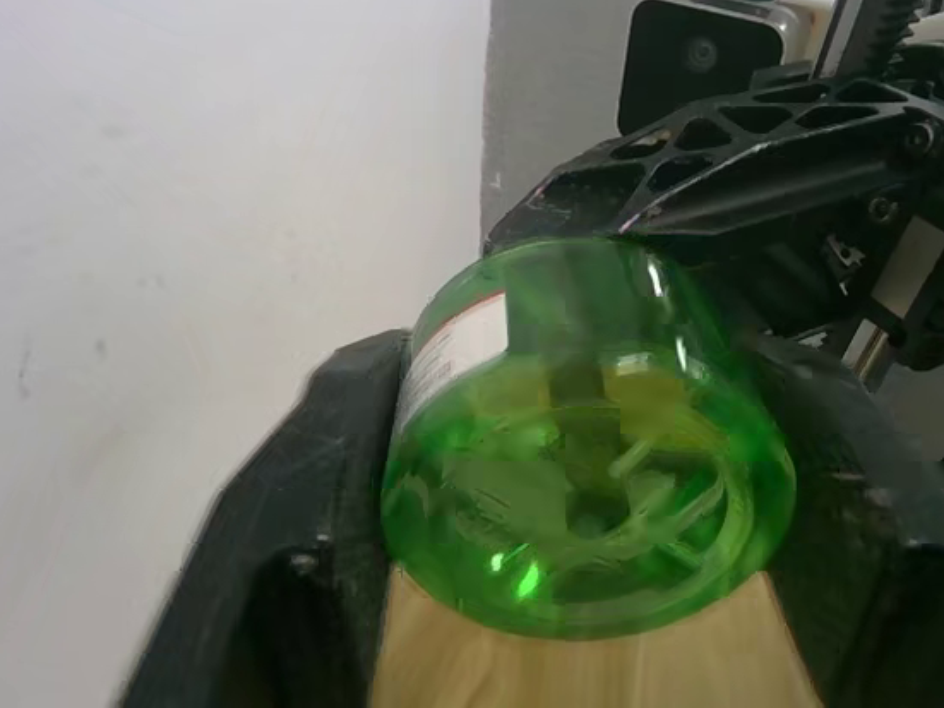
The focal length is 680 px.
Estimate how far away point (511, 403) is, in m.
0.068
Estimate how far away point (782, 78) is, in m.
0.136
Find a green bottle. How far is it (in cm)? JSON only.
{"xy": [591, 480], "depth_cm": 7.3}
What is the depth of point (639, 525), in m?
0.075
